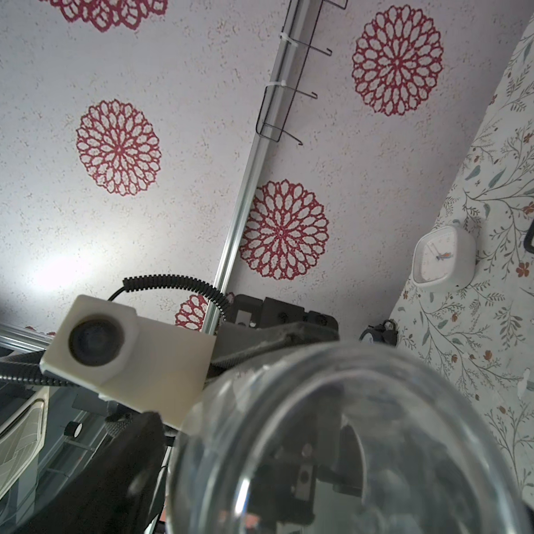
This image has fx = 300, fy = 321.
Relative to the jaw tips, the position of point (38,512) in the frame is lower.
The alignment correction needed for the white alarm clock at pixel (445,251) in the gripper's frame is 24.0 centimeters right and 10.3 centimeters down.
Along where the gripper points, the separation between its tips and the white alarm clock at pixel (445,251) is 35.4 centimeters.
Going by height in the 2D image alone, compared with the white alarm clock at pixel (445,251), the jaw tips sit lower.
